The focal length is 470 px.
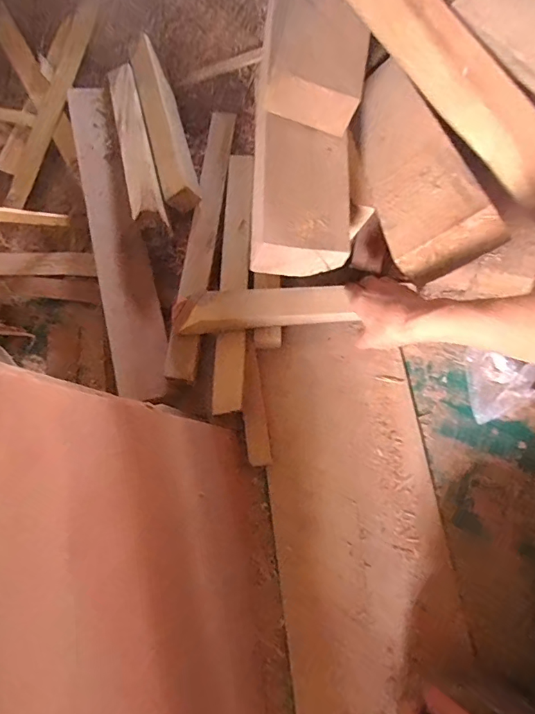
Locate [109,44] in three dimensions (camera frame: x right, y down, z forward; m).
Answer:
(-0.292, -0.576, 0.864)

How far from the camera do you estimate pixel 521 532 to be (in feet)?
2.11

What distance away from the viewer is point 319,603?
617mm

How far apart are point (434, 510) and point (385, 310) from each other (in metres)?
0.31

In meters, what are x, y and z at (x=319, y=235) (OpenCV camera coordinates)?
(0.065, -0.152, 0.586)

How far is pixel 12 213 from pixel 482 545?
2.797 feet

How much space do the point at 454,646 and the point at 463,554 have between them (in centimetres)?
11.1

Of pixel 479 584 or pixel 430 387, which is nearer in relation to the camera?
pixel 479 584

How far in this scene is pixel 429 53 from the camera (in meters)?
0.58

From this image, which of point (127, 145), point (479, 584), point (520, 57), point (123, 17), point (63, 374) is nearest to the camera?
point (520, 57)

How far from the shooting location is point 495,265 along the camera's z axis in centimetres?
61.6

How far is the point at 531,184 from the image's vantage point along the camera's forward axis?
55.4 centimetres

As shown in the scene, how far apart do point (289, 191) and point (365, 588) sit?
525mm

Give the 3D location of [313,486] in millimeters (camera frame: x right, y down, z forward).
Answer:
(65, 183, 662)

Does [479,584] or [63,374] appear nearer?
[479,584]

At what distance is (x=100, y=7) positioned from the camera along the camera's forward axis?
0.87 meters

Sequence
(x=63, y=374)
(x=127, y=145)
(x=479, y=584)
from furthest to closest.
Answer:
(x=127, y=145) > (x=63, y=374) > (x=479, y=584)

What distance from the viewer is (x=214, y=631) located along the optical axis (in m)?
0.56

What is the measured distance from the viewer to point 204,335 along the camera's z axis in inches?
26.29

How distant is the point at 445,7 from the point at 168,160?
1.414 ft

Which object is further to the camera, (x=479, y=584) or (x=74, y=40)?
(x=74, y=40)

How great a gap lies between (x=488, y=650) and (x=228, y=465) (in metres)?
0.40

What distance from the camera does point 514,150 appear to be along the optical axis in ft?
1.82
